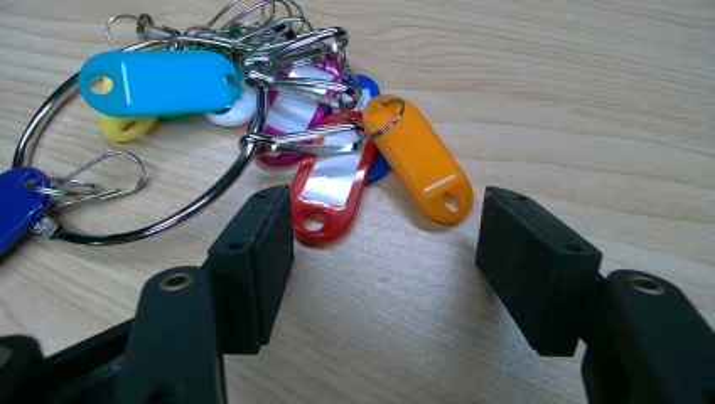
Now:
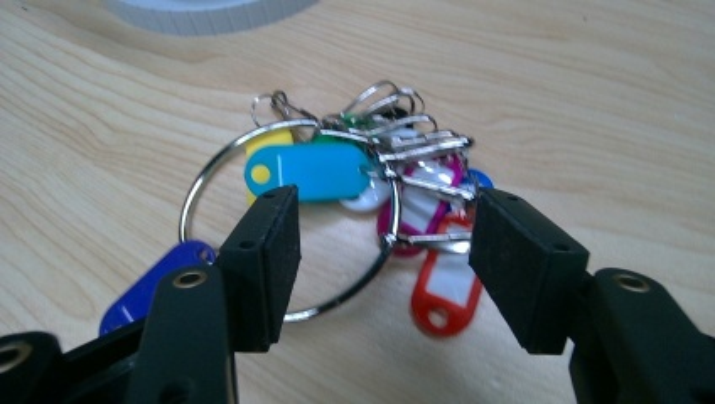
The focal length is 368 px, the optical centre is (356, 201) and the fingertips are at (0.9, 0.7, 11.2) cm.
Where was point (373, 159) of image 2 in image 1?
[239, 65]
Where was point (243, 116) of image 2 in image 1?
[104, 46]
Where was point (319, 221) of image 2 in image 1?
[187, 142]
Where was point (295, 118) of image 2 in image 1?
[159, 38]
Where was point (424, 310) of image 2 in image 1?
[299, 218]
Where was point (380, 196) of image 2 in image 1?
[251, 107]
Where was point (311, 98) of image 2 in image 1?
[185, 23]
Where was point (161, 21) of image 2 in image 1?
out of view
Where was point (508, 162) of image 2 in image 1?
[398, 68]
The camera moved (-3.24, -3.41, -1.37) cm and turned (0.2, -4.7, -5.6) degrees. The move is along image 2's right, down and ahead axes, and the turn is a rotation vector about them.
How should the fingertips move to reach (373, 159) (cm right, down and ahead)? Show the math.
Match in image 1: (239, 65)
Lens distortion: small
Without the rotation = (239, 65) rotated by (-0.2, 4.7, 5.6) degrees = (285, 60)
Disparity in y = 60 - 159 = -99 px
Pixels from centre = 60 - 201 = -141 px
Depth = (focal length * move down - pixels from centre * move ahead) / disparity = (368 * (-3.41) - (-141) * (-1.37)) / (-99) = (-1254.88 - 193.17) / (-99) = -1448.05 / (-99) = 14.6 cm
Right of the camera = (x - centre x) * depth / focal length = (373 - 356) * 14.6 / 368 = 0.7 cm
Down from the camera = (y - centre y) * depth / focal length = (159 - 201) * 14.6 / 368 = -1.7 cm
From the fingertips = (right, down, depth) - fingertips = (0.7, -1.7, 14.6) - (0.9, 0.7, 11.2) = (-0.2, -2.4, 3.4) cm
Between the fingers? no
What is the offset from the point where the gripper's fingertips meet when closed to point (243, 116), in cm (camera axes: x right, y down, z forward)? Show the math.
Match in image 1: (104, 46)
Lens distortion: small
Without the rotation = (104, 46) rotated by (-0.2, 4.7, 5.6) degrees = (161, 34)
Disparity in x = 161 - 243 = -82 px
Pixels from centre = 161 - 356 = -195 px
Depth = (focal length * move right - pixels from centre * move ahead) / disparity = (368 * (-3.24) - (-195) * (-1.37)) / (-82) = (-1192.32 - 267.15) / (-82) = -1459.47 / (-82) = 17.8 cm
Right of the camera = (x - centre x) * depth / focal length = (243 - 356) * 17.8 / 368 = -5.5 cm
Down from the camera = (y - centre y) * depth / focal length = (116 - 201) * 17.8 / 368 = -4.1 cm
From the fingertips = (right, down, depth) - fingertips = (-5.5, -4.1, 17.8) - (0.9, 0.7, 11.2) = (-6.4, -4.8, 6.6) cm
Between the fingers? no
